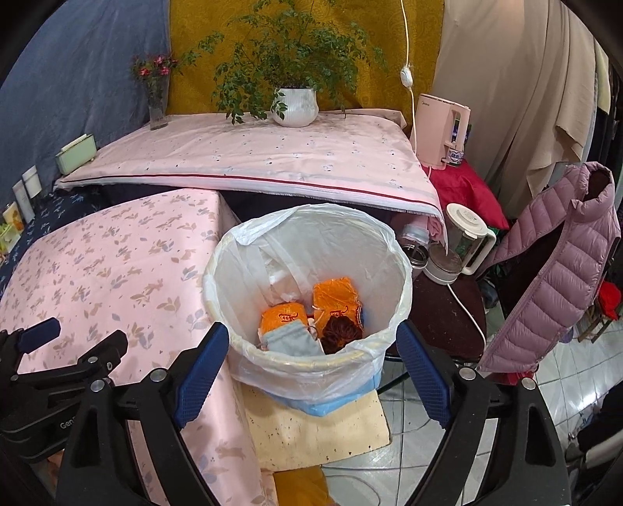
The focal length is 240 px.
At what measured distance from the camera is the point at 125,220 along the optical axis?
1.207 ft

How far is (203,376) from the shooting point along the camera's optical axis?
0.080m

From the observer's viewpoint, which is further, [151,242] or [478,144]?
[478,144]

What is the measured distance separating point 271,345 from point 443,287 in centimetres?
54.3

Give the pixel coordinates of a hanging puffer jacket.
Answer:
(557,273)

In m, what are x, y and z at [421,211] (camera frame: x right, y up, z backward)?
(0.186, 0.087, -0.378)

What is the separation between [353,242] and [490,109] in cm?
89.0

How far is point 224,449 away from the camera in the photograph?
144mm

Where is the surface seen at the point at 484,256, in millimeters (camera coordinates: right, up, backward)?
(512, 15, -591)

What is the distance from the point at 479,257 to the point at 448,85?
633 millimetres

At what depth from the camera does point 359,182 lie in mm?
406

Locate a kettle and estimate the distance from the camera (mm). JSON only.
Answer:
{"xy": [463, 243], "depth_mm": 587}

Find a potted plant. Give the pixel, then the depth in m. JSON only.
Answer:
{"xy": [295, 106], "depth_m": 0.645}

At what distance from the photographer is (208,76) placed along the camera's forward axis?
0.808 metres

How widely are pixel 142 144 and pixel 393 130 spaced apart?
93.4cm

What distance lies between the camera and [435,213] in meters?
0.373

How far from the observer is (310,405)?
22.6 centimetres

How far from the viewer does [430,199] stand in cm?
39.0

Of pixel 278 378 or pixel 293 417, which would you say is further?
pixel 293 417

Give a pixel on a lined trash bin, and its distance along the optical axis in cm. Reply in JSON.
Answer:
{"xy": [312, 374], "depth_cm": 19.6}

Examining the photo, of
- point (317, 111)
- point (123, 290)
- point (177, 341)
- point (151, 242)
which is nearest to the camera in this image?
point (177, 341)
